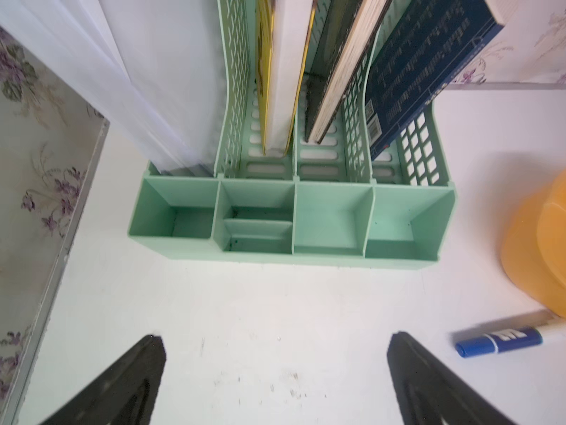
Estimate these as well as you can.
Question: Check which of point (103, 405) and point (342, 46) is farther from the camera.
A) point (103, 405)
B) point (342, 46)
Answer: B

Question: What's the camera's distance to point (2, 227)?
A) 28.6 centimetres
B) 19.9 centimetres
C) 13.8 centimetres
Answer: A

Question: How far is it from point (342, 46) over to point (260, 263)?
A) 16.2 centimetres
B) 10.8 centimetres
C) 24.1 centimetres
Answer: C

Question: camera to point (551, 357) distance pls
A) 12.7 centimetres
B) 26.9 centimetres
Answer: B

Question: For this image, determine the depth of point (260, 263).
A) 42.7 centimetres
B) 30.4 centimetres
C) 60.0 centimetres
D) 21.6 centimetres
Answer: B

Question: Is point (536, 219) more than 64 centimetres from where the picture was taken?
A) Yes
B) No
Answer: B

Question: From this vantage point, how far off is point (194, 201)?
A) 29.0 centimetres
B) 50.8 centimetres
C) 89.2 centimetres
Answer: A

Question: Find the distance between point (551, 357) and point (536, 219).
A) 14.5 centimetres
B) 10.0 centimetres
Answer: A

